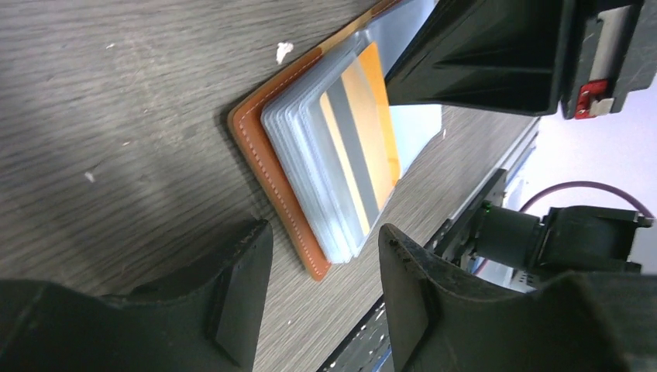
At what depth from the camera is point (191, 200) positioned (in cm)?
12.0

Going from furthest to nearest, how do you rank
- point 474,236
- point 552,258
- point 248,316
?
1. point 474,236
2. point 552,258
3. point 248,316

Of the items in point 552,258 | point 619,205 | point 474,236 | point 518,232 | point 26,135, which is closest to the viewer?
point 26,135

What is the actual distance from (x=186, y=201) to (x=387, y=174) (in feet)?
0.36

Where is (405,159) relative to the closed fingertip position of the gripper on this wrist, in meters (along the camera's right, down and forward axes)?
(0.051, -0.036, 0.061)

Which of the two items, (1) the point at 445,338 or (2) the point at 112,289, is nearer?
(1) the point at 445,338

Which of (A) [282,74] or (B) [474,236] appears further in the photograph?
(B) [474,236]

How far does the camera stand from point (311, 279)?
0.19 metres

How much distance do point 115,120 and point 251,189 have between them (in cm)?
5.7

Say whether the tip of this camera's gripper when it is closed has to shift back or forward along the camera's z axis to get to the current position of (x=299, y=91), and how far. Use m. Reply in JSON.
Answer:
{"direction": "back", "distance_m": 0.019}

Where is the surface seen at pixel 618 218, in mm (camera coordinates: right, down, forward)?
(260, 28, 297)

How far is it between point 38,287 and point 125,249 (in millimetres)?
82

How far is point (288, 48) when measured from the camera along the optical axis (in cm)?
13.7

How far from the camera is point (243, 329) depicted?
0.328ft

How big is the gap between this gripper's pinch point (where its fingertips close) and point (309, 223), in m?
0.01

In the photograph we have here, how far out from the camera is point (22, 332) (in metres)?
0.03

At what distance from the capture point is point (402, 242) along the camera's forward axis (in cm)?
11.2

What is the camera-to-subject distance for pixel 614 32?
105 millimetres

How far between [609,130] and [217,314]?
0.66 metres

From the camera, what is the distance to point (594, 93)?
0.12 meters

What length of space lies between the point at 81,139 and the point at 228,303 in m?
0.06

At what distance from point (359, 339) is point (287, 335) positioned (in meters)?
0.09

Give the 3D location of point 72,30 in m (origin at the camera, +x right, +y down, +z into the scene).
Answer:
(-0.065, -0.040, 0.084)

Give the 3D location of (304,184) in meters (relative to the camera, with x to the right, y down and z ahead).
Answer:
(-0.010, -0.002, 0.144)

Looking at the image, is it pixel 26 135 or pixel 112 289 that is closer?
pixel 26 135

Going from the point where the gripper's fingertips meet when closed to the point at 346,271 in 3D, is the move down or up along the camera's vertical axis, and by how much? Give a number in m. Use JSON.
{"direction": "down", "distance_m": 0.035}

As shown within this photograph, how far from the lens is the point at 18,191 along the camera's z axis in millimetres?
84
